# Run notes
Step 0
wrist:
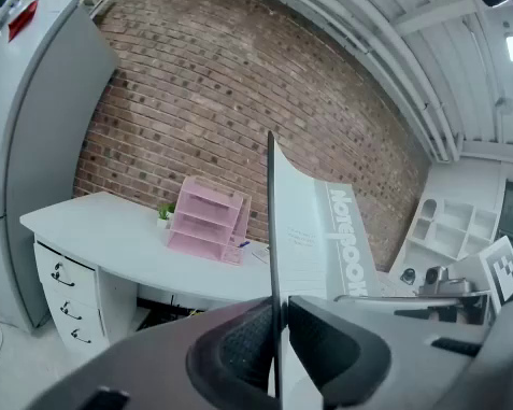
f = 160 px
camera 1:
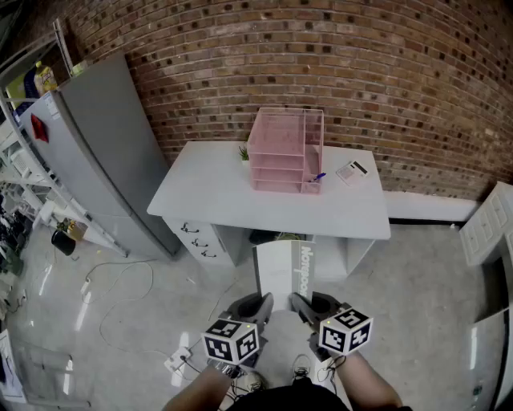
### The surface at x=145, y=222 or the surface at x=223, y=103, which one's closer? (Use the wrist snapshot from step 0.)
The surface at x=145, y=222

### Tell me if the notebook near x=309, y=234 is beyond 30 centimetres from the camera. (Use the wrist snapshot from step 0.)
No

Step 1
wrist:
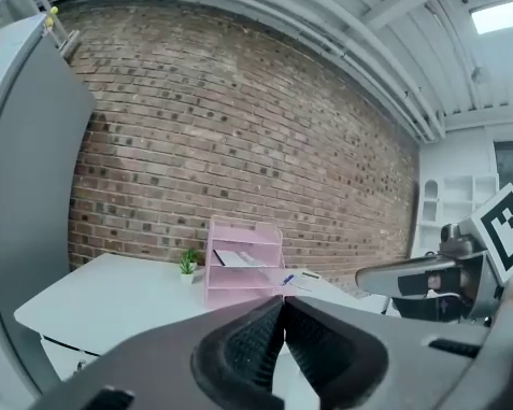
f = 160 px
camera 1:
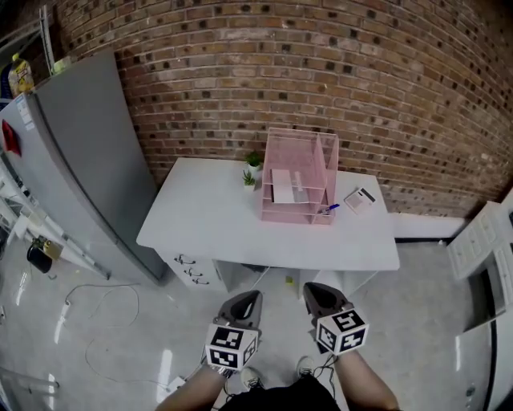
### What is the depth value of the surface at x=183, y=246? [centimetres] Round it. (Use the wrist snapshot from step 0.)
66 centimetres

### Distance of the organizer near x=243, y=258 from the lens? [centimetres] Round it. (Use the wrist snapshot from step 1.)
56 centimetres

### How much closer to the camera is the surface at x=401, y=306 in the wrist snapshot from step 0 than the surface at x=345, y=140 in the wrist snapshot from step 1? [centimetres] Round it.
108 centimetres

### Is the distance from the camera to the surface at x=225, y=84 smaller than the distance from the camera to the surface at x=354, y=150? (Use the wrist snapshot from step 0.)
Yes

